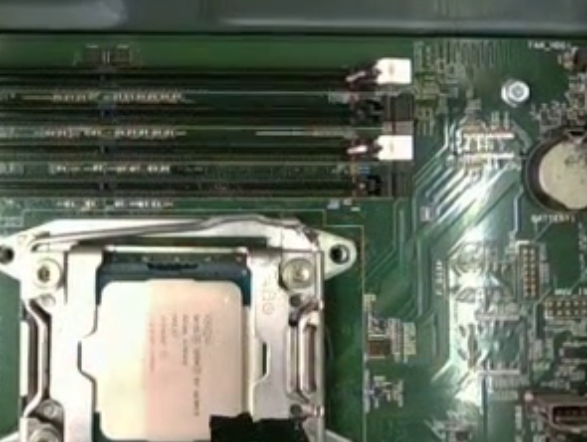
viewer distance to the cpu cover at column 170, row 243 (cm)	22.0
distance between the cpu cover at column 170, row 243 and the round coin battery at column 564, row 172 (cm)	11.3
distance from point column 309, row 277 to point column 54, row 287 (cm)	7.0
